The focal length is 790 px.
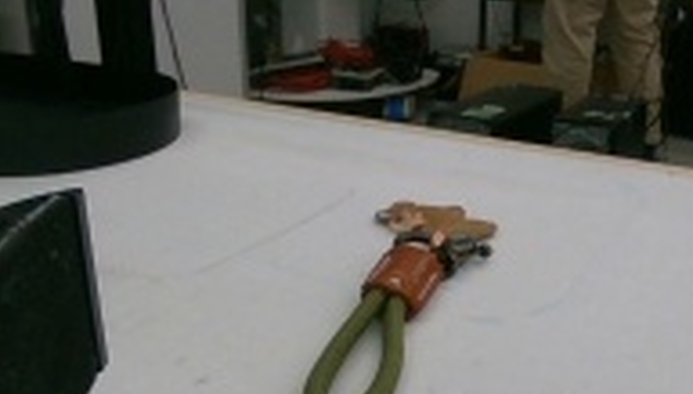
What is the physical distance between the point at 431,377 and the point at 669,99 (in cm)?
262.3

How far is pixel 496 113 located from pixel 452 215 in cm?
141.3

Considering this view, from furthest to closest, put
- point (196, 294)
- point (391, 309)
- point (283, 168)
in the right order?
point (283, 168)
point (196, 294)
point (391, 309)

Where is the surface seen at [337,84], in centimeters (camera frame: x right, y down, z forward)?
(-3.1, -42.8, 300.1)

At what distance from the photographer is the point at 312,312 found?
0.927 feet

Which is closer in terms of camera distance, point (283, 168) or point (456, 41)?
point (283, 168)

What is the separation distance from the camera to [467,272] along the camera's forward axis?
1.011 ft

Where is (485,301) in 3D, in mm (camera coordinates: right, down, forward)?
(51, 38, 286)

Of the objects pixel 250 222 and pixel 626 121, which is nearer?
pixel 250 222

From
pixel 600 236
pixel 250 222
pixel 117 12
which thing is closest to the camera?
pixel 600 236

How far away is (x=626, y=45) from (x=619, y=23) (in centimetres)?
6.7

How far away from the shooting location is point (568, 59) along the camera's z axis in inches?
88.02

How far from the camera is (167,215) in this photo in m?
0.378

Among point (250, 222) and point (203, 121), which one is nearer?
point (250, 222)

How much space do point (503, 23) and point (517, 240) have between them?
3.189 m

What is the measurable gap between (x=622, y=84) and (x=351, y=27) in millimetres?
1387

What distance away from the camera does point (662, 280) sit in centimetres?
29.5

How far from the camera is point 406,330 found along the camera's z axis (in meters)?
0.268

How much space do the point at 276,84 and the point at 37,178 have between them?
2.651m

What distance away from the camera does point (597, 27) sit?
231.0cm

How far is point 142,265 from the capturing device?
1.067 ft

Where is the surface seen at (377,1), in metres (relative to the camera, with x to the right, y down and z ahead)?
(0.143, -0.884, 3.543)

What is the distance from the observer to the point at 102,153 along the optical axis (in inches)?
17.73
